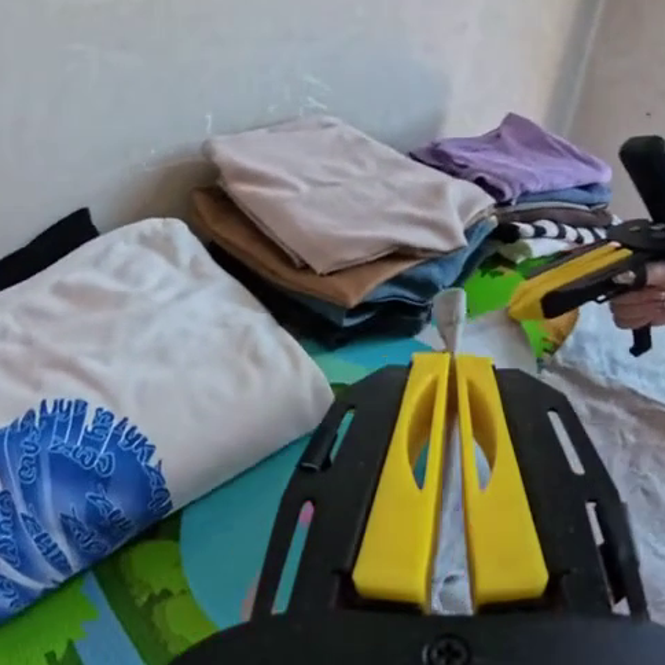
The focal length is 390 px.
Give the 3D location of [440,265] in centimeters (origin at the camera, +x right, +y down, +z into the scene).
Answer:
(13.1, -8.5, 46.7)

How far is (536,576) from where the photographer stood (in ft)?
0.169

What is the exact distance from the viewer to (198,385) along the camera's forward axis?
1.041 feet

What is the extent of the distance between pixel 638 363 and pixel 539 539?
49.2 cm

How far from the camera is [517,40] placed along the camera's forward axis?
37.78 inches

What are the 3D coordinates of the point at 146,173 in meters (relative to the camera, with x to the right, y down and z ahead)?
(-0.295, -0.232, 0.550)

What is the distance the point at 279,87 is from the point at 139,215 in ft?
1.032

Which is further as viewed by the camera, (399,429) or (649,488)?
(649,488)

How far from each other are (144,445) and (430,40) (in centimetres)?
97.7

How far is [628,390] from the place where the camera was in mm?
356

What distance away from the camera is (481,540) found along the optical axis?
0.061 m

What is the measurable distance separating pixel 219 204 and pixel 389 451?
527mm

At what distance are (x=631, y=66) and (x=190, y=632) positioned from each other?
226.6 cm

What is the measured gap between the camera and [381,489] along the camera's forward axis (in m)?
0.077

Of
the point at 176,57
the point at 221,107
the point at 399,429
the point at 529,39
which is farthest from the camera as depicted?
the point at 529,39

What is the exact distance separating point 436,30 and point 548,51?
75.5 cm

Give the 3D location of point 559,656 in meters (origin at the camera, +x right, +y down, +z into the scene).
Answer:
(0.027, 0.046, 0.035)

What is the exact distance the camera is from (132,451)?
10.42 inches

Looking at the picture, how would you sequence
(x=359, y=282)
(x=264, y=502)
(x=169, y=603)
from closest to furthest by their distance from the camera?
(x=169, y=603) < (x=264, y=502) < (x=359, y=282)

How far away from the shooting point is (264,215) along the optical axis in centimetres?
46.9

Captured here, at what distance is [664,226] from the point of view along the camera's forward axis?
9.84 inches

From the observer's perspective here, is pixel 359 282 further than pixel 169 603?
Yes

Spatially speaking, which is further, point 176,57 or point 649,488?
point 176,57
